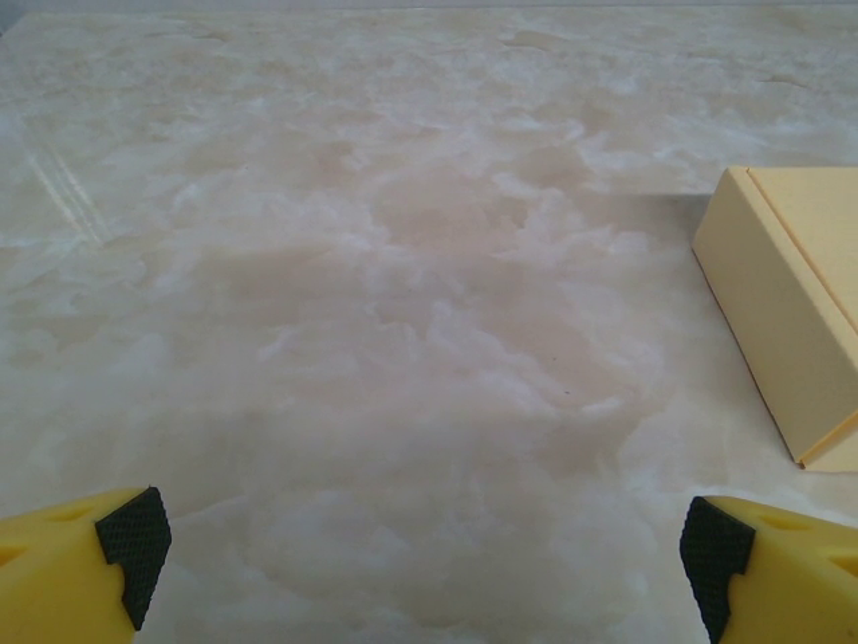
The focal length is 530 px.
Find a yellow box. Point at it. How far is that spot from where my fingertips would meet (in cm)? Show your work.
Where the fingertips would meet: at (424, 519), depth ≈ 9.4 cm
Yellow box: at (775, 242), depth ≈ 17.0 cm
Forward = object depth - fingertip depth = 17.0 - 9.4 = 7.6 cm
Right of the fingertips ≈ 11.5 cm
Down from the fingertips ≈ -6.2 cm
Distance = sqrt(forward^2 + right^2 + down^2) = sqrt(7.6^2 + 11.5^2 + (-6.2)^2) = 15.1 cm
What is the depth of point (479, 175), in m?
0.259
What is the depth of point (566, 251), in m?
0.226
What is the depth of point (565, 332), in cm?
19.9
